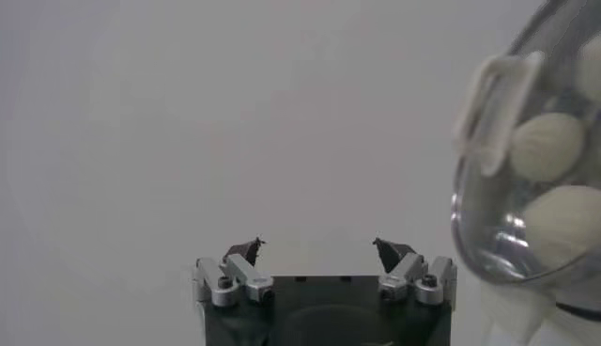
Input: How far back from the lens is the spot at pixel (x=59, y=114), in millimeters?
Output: approx. 647 millimeters
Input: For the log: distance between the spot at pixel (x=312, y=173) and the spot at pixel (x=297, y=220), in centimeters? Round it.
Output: approx. 10 centimeters
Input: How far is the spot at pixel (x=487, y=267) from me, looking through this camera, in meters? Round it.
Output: approx. 0.29 meters
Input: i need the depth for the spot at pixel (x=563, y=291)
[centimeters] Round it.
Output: approx. 23 centimeters
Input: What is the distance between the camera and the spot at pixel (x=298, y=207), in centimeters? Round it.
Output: approx. 62 centimeters
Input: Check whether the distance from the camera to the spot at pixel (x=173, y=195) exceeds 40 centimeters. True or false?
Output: true
